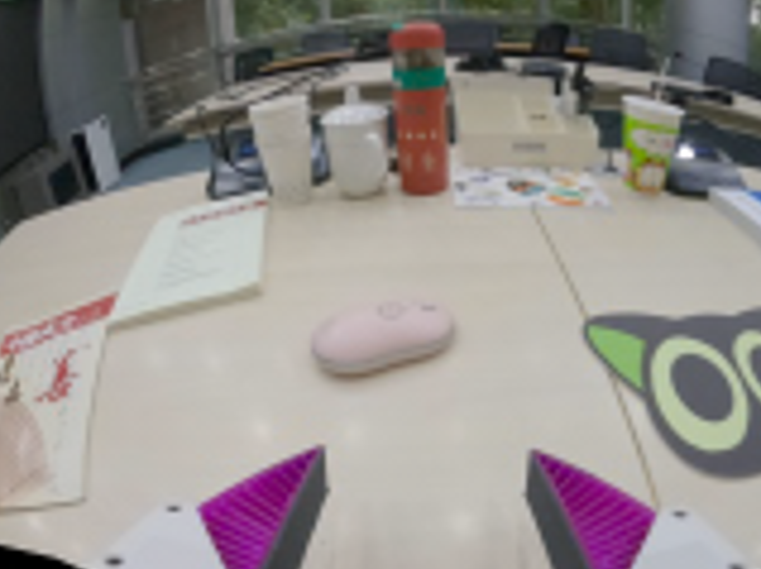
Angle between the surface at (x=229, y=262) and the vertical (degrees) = 89
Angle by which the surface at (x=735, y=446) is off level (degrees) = 1
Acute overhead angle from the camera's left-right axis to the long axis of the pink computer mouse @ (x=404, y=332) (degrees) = 8
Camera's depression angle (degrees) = 35
